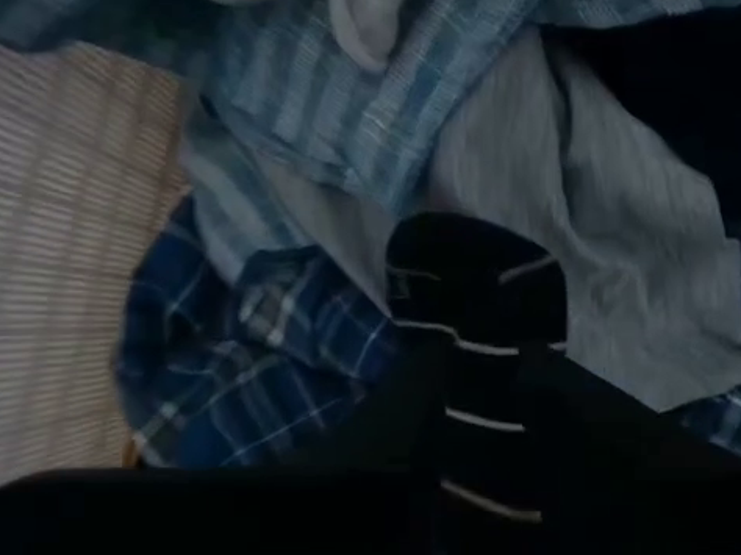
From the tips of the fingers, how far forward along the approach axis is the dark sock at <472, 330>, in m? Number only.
0.01
